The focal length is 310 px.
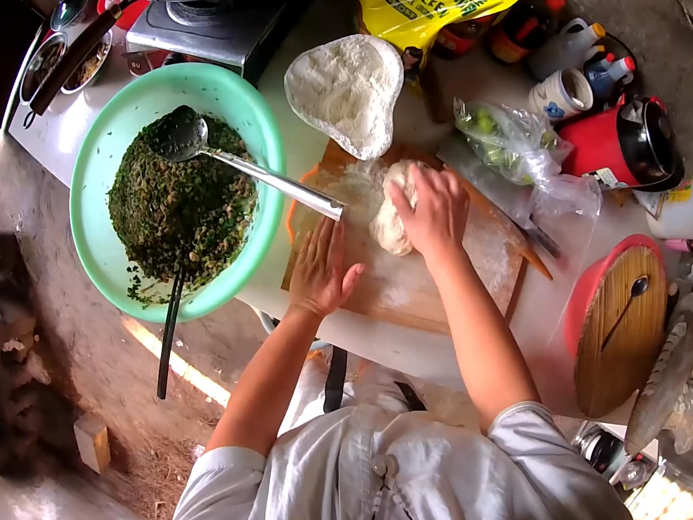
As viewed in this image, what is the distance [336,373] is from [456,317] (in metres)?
0.282

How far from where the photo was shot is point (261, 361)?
364 millimetres

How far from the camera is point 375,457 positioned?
0.239 metres

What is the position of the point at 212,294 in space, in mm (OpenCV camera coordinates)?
(-178, 48, 383)

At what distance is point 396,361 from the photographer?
1.701ft

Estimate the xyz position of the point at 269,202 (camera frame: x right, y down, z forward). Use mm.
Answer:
(-98, -72, 381)

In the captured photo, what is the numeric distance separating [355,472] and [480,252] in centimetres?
40.5

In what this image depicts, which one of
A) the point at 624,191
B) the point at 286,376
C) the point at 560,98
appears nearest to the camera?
the point at 286,376

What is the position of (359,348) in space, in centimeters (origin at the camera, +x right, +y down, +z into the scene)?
(2.0, 15.1, 51.7)

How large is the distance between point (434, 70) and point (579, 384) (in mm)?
635

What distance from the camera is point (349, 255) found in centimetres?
47.5

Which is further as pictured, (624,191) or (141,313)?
(624,191)

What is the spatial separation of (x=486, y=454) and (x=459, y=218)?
0.288 metres

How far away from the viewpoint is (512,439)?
230mm

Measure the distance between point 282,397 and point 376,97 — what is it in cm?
43.5

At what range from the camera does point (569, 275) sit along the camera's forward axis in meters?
0.543

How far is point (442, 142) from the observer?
48.5 cm

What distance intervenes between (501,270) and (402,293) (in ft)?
0.620

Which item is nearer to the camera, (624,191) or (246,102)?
(246,102)

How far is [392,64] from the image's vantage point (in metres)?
0.405

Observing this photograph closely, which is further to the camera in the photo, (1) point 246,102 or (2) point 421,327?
(2) point 421,327

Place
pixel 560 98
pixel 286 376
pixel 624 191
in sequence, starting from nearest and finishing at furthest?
pixel 286 376, pixel 560 98, pixel 624 191

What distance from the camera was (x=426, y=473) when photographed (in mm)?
211
